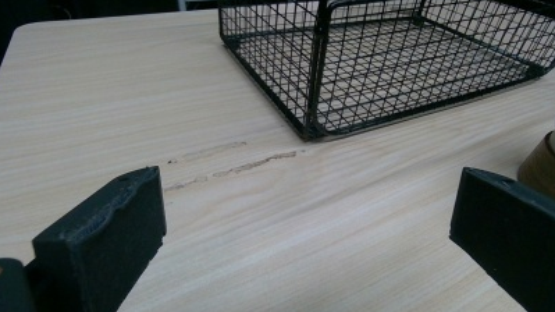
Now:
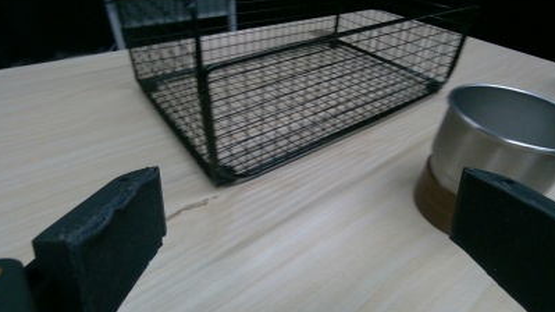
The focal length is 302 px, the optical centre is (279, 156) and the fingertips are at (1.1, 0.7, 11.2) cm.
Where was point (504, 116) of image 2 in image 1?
out of view
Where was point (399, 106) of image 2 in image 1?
[497, 87]
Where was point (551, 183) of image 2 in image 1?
out of view
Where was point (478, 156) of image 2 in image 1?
out of view
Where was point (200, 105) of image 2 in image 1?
[316, 44]
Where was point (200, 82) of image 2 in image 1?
[320, 20]
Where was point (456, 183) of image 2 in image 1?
out of view
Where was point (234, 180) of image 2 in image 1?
[323, 137]
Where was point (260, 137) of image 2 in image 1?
[351, 98]
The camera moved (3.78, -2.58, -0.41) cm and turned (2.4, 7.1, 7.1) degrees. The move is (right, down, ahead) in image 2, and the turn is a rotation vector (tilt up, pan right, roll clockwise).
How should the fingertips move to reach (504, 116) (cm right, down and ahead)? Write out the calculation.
Match in image 1: out of view, so can't triangulate
Estimated depth ≈ 21.2 cm
Right of the camera ≈ 16.0 cm
Down from the camera ≈ -2.9 cm
Offset = (right, down, depth) - fingertips = (16.0, -2.9, 21.2) - (1.1, 0.7, 11.2) = (14.9, -3.6, 10.0) cm
Between the fingers? no
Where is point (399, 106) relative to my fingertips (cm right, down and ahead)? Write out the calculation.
Match in image 1: (497, 87)
Lens distortion: small
Without the rotation = (497, 87) rotated by (-2.4, -7.1, -7.1) degrees = (435, 83)
Disparity in x = 435 - 399 = 36 px
Pixels from centre = 435 - 279 = 156 px
Depth = (focal length × move right - pixels from centre × move ahead) / disparity = (302 × 3.78 - 156 × (-0.41)) / 36 = (1141.56 - (-63.96)) / 36 = 1205.52 / 36 = 33.5 cm
Right of the camera = (x - centre x) × depth / focal length = (399 - 279) × 33.5 / 302 = 13.3 cm
Down from the camera = (y - centre y) × depth / focal length = (106 - 156) × 33.5 / 302 = -5.5 cm
Offset = (right, down, depth) - fingertips = (13.3, -5.5, 33.5) - (1.1, 0.7, 11.2) = (12.2, -6.2, 22.3) cm
Between the fingers? no
